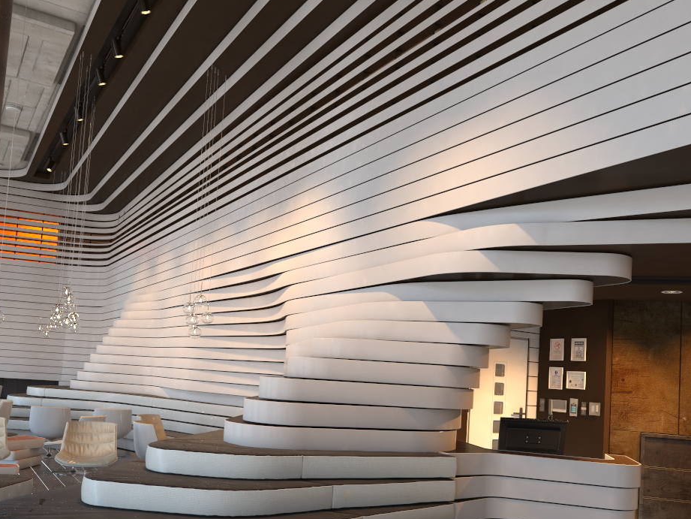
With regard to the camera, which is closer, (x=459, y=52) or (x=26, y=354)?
(x=459, y=52)

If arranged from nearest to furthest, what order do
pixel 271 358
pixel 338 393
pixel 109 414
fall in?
pixel 338 393 < pixel 271 358 < pixel 109 414

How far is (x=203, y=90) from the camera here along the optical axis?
10.2 m

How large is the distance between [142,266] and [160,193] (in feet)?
5.16

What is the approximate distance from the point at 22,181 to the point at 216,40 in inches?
417

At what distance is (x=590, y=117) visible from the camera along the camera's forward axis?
14.5 feet

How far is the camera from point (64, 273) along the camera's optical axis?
17.4m

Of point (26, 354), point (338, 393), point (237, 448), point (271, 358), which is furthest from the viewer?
point (26, 354)

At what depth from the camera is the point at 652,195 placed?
4.54 m

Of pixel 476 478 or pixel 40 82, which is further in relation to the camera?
pixel 40 82

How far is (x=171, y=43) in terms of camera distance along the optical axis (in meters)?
9.22

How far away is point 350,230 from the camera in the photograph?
6842 millimetres

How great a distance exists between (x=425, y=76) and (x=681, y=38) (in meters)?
2.50

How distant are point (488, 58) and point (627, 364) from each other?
3.92 meters

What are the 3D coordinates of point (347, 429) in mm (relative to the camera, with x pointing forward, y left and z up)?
(4969, -17, -1304)

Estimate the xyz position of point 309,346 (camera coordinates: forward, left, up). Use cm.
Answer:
(594, 33, -79)

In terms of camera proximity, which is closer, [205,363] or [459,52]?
[459,52]

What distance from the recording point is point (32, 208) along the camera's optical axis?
17.4 m

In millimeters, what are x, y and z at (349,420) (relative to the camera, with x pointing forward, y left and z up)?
(5038, -29, -1251)

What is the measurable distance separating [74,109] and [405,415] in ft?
31.2

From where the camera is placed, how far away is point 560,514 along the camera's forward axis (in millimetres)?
5202

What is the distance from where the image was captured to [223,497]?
3.98m

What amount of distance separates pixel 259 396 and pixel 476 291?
6.50 ft
